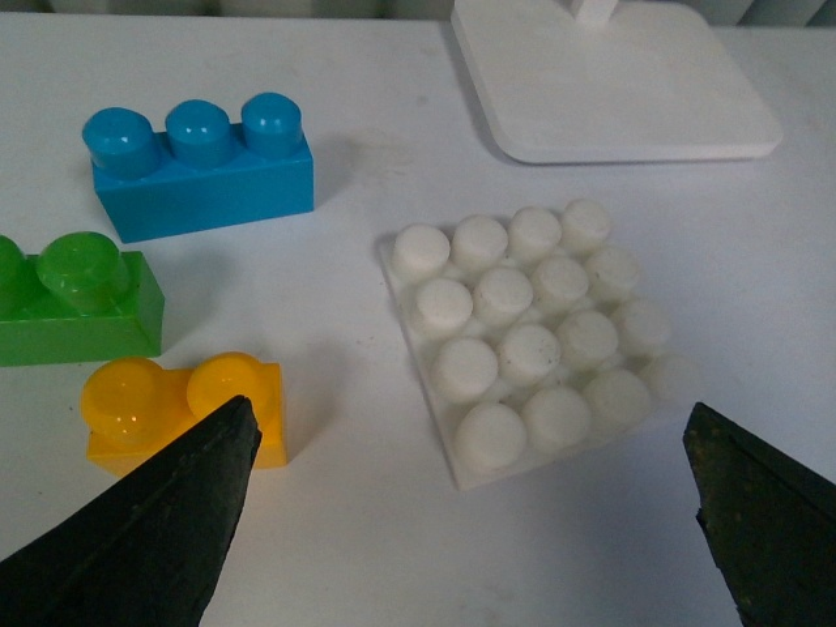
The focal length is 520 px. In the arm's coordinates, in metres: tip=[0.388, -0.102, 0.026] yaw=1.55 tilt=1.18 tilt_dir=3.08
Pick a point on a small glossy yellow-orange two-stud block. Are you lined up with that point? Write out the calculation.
Small glossy yellow-orange two-stud block: at (184, 413)
Spot straight below the gripper: (401, 566)
Offset right in the picture ≈ -0.082 m
Offset up in the picture ≈ 0.034 m
Picture right, in the arm's axes = (cos(yaw), sin(yaw)) = (cos(1.55), sin(1.55)) = (0.021, 1.000)
Picture up, in the arm's axes = (-sin(yaw), cos(yaw)) = (-1.000, 0.021)
Move = offset right · picture right + offset up · picture up = -0.082 · (0.021, 1.000) + 0.034 · (-1.000, 0.021) = (-0.036, -0.081) m
Goal = tip + move = (0.388, -0.102) + (-0.036, -0.081) = (0.352, -0.183) m
Length of the move = √((-0.036)² + (-0.081)²) = 0.089 m
Lined up (within 0.02 m)? 0.089 ≥ 0.02, so no
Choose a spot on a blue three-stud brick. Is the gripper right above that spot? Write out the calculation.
Blue three-stud brick: at (197, 163)
Spot straight below the gripper: (401, 566)
Offset right in the picture ≈ -0.103 m
Offset up in the picture ≈ 0.149 m
Picture right, in the arm's axes = (cos(yaw), sin(yaw)) = (cos(1.55), sin(1.55)) = (0.021, 1.000)
Picture up, in the arm's axes = (-sin(yaw), cos(yaw)) = (-1.000, 0.021)
Move = offset right · picture right + offset up · picture up = -0.103 · (0.021, 1.000) + 0.149 · (-1.000, 0.021) = (-0.151, -0.100) m
Goal = tip + move = (0.388, -0.102) + (-0.151, -0.100) = (0.237, -0.202) m
Length of the move = √((-0.151)² + (-0.100)²) = 0.181 m
Lined up (within 0.02 m)? 0.181 ≥ 0.02, so no
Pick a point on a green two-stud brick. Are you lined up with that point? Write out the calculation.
Green two-stud brick: at (80, 299)
Spot straight below the gripper: (401, 566)
Offset right in the picture ≈ -0.124 m
Offset up in the picture ≈ 0.069 m
Picture right, in the arm's axes = (cos(yaw), sin(yaw)) = (cos(1.55), sin(1.55)) = (0.021, 1.000)
Picture up, in the arm's axes = (-sin(yaw), cos(yaw)) = (-1.000, 0.021)
Move = offset right · picture right + offset up · picture up = -0.124 · (0.021, 1.000) + 0.069 · (-1.000, 0.021) = (-0.072, -0.123) m
Goal = tip + move = (0.388, -0.102) + (-0.072, -0.123) = (0.316, -0.225) m
Length of the move = √((-0.072)² + (-0.123)²) = 0.143 m
Lined up (within 0.02 m)? 0.143 ≥ 0.02, so no
